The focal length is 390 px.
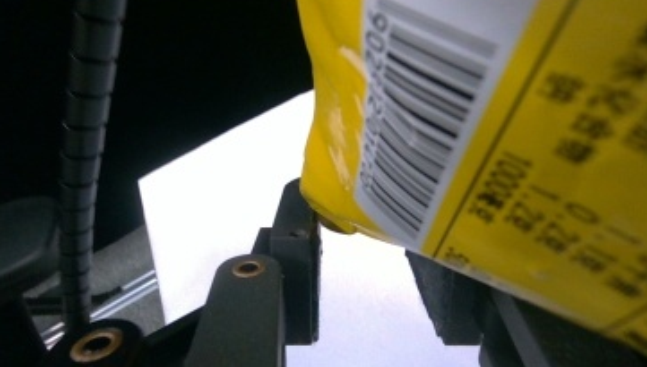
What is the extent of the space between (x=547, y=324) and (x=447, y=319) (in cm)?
2.6

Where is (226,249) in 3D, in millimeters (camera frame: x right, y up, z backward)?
(-70, -48, -284)

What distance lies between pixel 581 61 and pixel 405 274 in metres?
0.20

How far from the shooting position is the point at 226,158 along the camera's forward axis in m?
0.36

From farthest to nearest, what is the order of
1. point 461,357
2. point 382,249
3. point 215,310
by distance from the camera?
1. point 382,249
2. point 461,357
3. point 215,310

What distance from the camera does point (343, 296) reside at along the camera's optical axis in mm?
227

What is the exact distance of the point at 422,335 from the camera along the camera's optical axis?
7.71 inches

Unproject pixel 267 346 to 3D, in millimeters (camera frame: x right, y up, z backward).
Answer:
(-8, -23, -56)

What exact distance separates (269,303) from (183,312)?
0.712 feet

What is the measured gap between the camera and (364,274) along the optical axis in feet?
0.76

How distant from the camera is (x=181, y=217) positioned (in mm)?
325

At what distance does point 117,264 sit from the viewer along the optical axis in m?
1.35

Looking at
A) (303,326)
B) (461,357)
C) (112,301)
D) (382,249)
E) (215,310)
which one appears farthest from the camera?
(112,301)

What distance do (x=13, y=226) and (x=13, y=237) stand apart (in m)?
0.01

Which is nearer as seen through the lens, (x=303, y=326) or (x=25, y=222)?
(x=303, y=326)

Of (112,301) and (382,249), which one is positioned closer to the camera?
(382,249)

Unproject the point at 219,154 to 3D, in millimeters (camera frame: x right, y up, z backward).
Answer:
(-98, 27, -372)

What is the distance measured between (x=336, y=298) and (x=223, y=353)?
0.18 m

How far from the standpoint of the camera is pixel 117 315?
46.95 inches

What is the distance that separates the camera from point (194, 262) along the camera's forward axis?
0.932ft

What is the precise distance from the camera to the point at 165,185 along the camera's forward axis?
0.36 metres

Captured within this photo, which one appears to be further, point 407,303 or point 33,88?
point 33,88

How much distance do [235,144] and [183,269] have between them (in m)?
0.14
